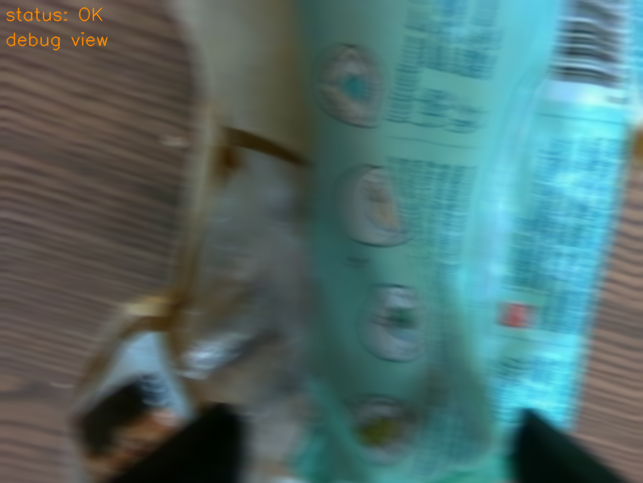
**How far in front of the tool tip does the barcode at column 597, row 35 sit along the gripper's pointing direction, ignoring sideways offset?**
2 centimeters

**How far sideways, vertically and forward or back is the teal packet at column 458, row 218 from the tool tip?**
right by 2 centimeters, up by 4 centimeters and forward by 1 centimeter

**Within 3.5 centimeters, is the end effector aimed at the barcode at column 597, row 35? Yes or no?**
no

